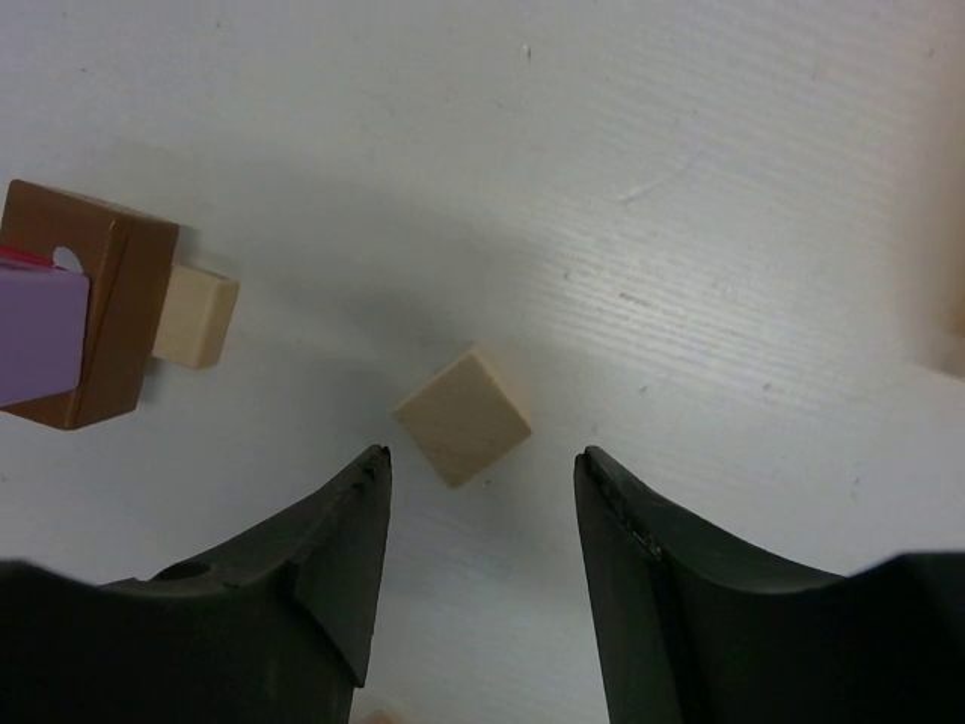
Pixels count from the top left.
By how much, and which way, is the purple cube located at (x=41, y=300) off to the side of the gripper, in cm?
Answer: That's 10.1 centimetres left.
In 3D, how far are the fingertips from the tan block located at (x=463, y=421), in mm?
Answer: My estimate: 21 millimetres.
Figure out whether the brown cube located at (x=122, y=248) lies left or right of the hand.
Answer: Left for the brown cube located at (x=122, y=248).
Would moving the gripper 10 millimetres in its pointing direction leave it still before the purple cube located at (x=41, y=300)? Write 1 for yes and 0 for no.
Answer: 1
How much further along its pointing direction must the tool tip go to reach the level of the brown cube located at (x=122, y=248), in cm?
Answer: 4.5 centimetres along the approach axis.
